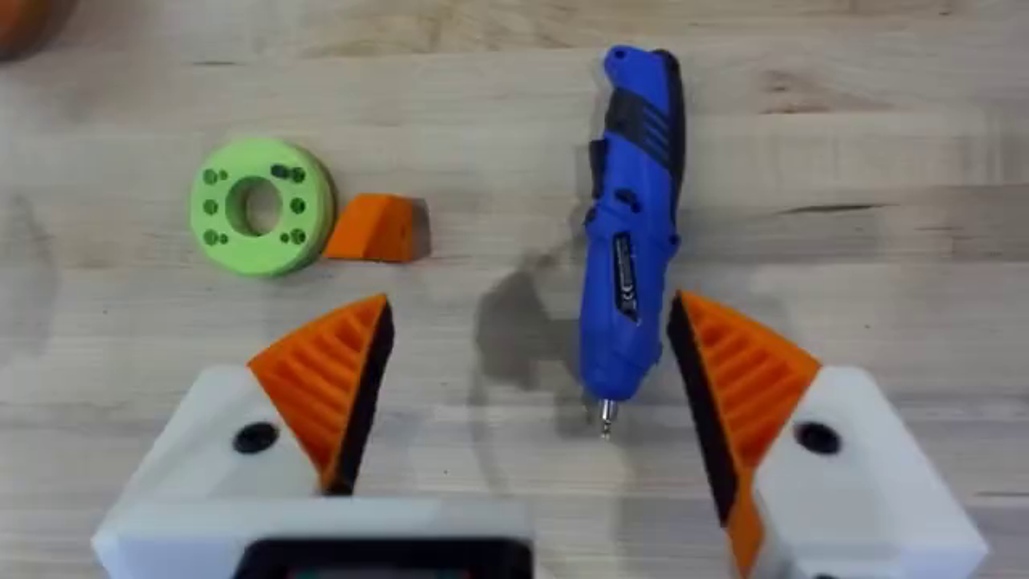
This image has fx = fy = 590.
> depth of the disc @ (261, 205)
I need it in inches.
15.2 inches
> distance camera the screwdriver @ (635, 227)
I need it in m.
0.327 metres
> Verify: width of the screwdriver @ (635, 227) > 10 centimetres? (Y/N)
N
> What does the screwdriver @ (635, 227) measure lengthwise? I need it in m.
0.198 metres
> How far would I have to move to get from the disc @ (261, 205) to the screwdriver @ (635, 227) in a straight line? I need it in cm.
24.3 centimetres
